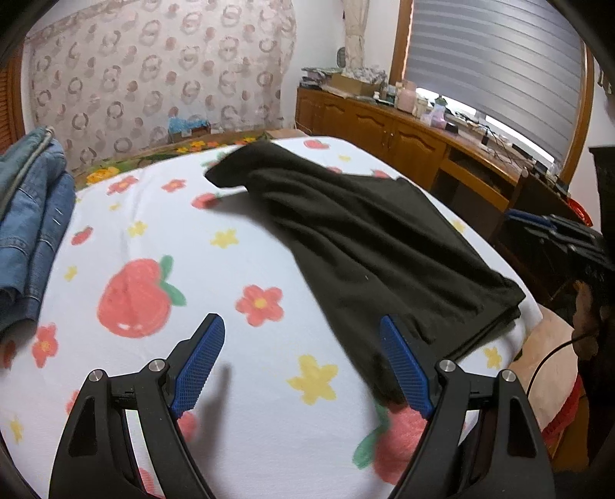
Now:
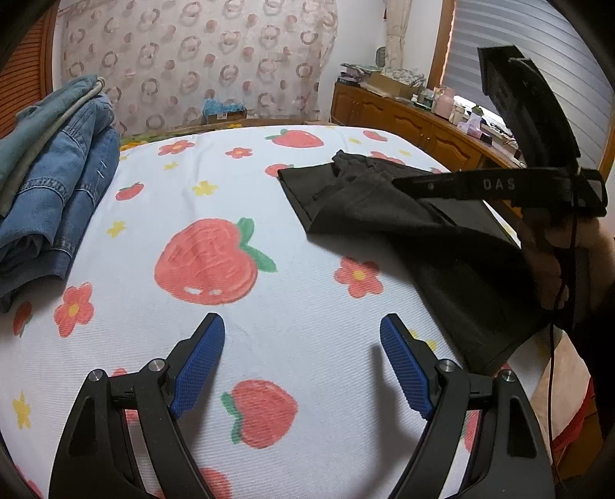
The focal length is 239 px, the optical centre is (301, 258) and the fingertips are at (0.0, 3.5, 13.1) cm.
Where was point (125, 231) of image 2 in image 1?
[77, 275]
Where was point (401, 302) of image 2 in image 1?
[307, 323]
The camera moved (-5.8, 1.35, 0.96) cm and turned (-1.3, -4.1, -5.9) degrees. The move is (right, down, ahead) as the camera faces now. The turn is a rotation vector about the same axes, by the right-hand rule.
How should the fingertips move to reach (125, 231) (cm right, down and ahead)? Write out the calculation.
Same point in image 1: (77, 275)
Lens distortion: too large to triangulate
Estimated depth ≈ 15.7 cm
Right of the camera ≈ -14.5 cm
Down from the camera ≈ -2.3 cm
From the fingertips = (right, down, depth) - fingertips = (-14.5, -2.3, 15.7) - (0.0, 3.5, 13.1) = (-14.5, -5.8, 2.6) cm
Is that point where the fingertips would close? no
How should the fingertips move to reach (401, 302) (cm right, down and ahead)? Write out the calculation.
Same point in image 1: (307, 323)
Lens distortion: too large to triangulate
Estimated depth ≈ 14.6 cm
Right of the camera ≈ 6.6 cm
Down from the camera ≈ 2.9 cm
From the fingertips = (right, down, depth) - fingertips = (6.6, 2.9, 14.6) - (0.0, 3.5, 13.1) = (6.6, -0.6, 1.5) cm
Is that point where the fingertips would close? no
